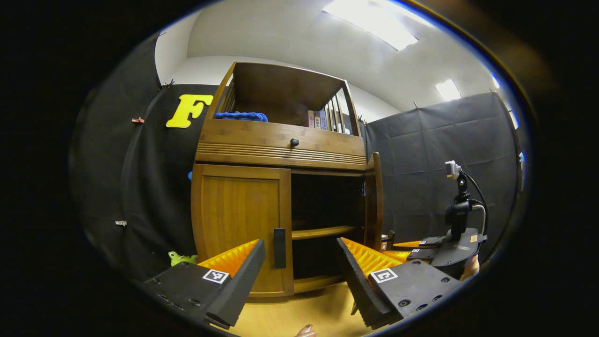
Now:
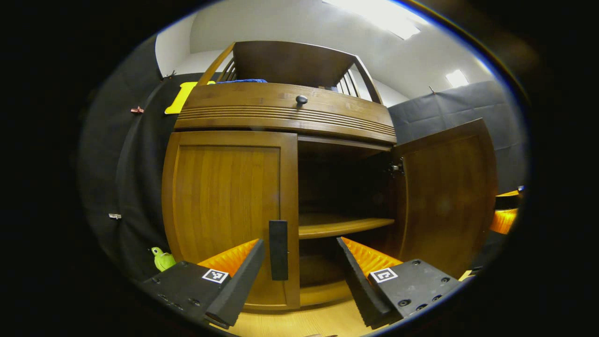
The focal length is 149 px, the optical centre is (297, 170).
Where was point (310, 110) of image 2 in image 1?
[300, 149]
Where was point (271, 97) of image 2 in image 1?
[272, 138]
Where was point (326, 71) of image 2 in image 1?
[316, 94]
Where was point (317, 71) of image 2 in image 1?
[308, 94]
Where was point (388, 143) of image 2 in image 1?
[359, 171]
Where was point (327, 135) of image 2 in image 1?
[312, 169]
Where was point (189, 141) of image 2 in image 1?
[210, 173]
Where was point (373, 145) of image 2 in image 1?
[347, 173]
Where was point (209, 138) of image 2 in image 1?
[228, 171]
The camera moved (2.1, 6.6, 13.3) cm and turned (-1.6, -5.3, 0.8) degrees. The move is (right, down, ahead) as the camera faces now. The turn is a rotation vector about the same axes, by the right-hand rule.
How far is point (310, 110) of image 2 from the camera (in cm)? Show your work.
Match in image 1: (300, 149)
Lens distortion: too large to triangulate
Estimated depth ≈ 30.5 cm
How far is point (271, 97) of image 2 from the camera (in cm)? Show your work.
Match in image 1: (272, 138)
Lens distortion: too large to triangulate
Estimated depth ≈ 29.5 cm
